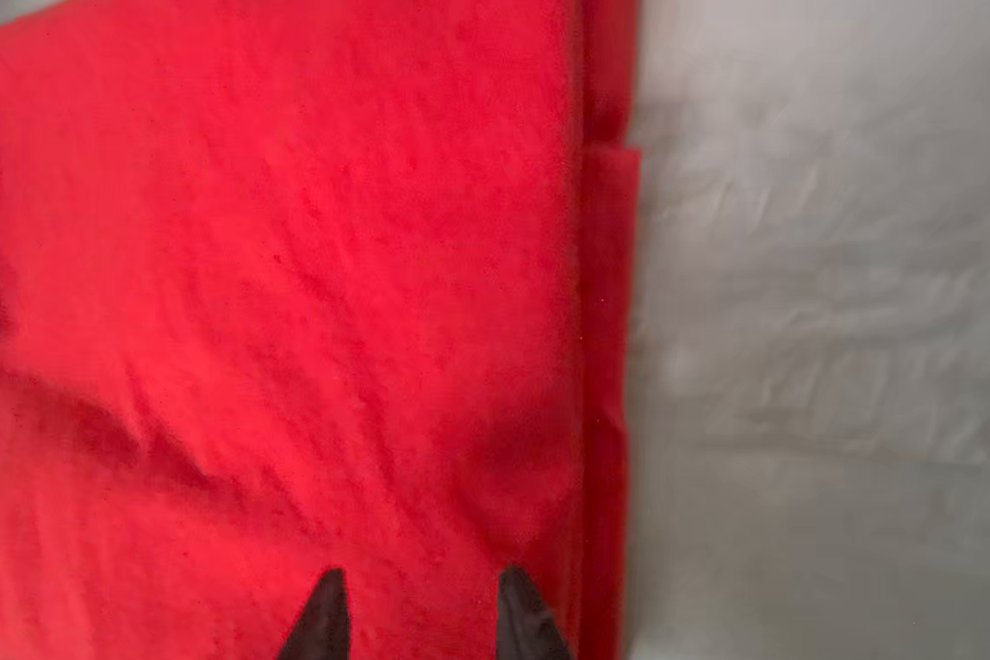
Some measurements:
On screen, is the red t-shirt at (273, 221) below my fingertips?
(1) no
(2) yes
(1)
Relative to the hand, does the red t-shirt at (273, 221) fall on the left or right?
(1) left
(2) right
(1)
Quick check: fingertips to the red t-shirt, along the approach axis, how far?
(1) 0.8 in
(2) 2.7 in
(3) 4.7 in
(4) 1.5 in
(2)
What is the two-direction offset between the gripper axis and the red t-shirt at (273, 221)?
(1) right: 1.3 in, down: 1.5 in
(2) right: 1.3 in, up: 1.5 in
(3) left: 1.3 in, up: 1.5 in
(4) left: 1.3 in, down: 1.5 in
(3)
